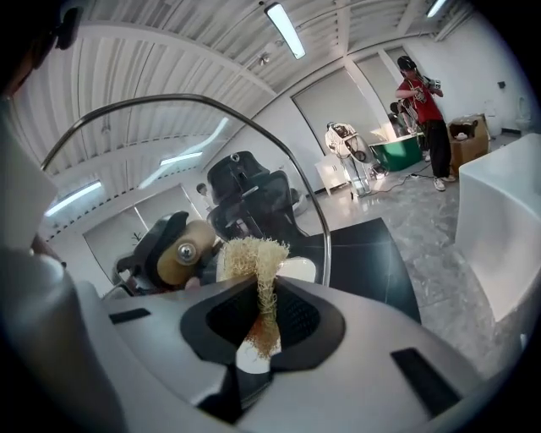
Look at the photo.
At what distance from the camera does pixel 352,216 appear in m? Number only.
1.57
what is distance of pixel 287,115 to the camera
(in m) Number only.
2.66
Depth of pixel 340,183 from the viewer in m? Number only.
2.47
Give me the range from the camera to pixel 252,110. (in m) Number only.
2.78
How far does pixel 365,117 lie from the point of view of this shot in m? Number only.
2.03
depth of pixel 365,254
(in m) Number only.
0.23
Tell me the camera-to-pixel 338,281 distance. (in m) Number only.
0.22
